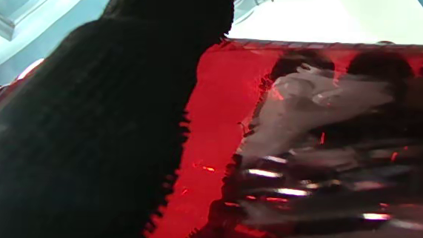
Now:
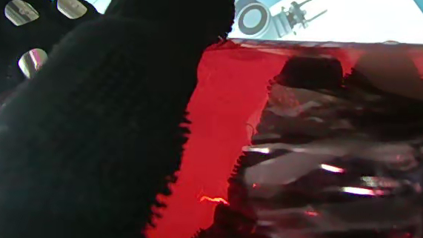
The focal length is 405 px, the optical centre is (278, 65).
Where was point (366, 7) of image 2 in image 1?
out of view
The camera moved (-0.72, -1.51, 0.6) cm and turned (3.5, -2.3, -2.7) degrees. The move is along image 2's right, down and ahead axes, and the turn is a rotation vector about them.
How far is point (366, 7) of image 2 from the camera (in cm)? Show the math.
Match in image 1: out of view, so can't triangulate
Estimated depth ≈ 71.8 cm
